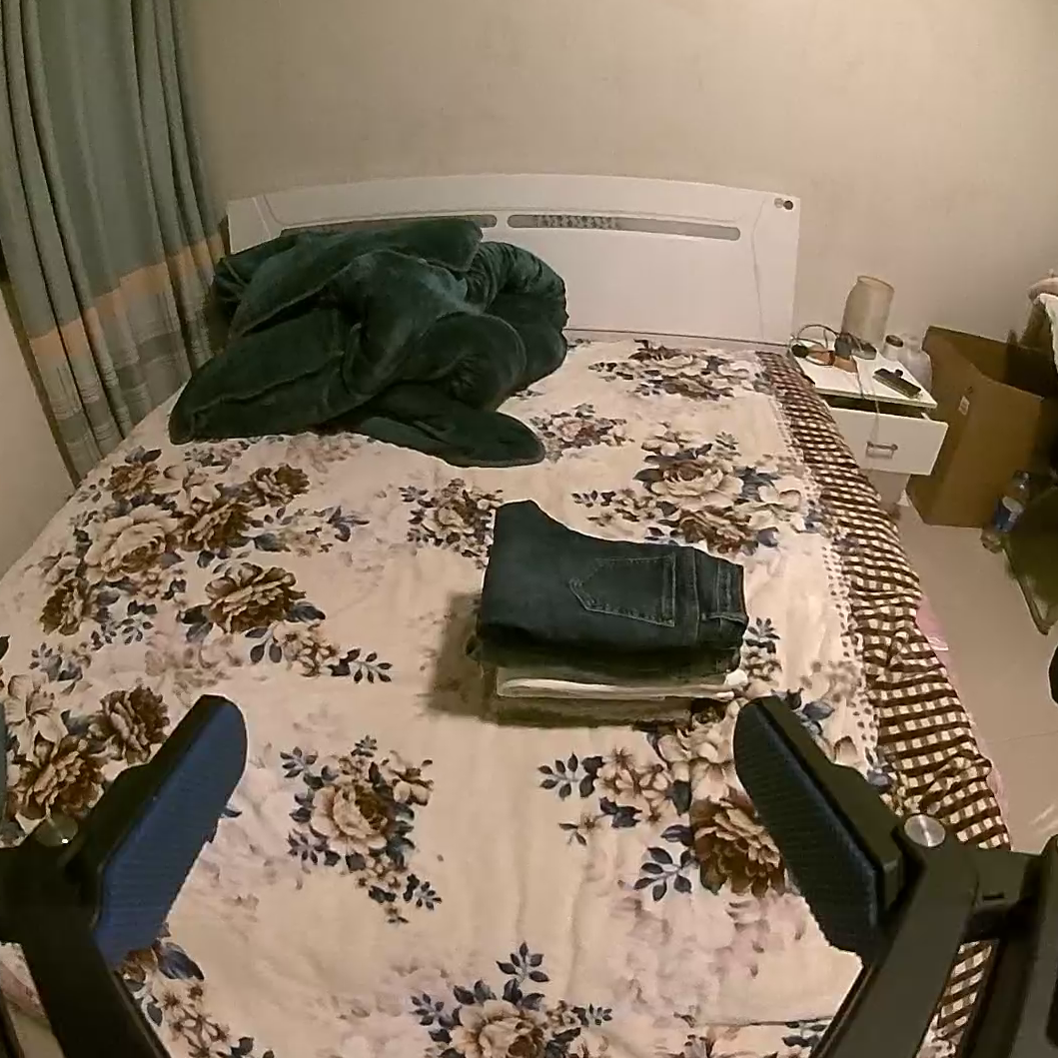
length (the jeans located at (x=560, y=593)) ... 1.1ft
the jeans located at (x=560, y=593) camera depth ... 2.5ft
3D distance between the white nightstand located at (x=893, y=436) and the jeans located at (x=560, y=593) ... 5.0ft
farther of the blanket located at (x=400, y=332) and the white nightstand ... the white nightstand
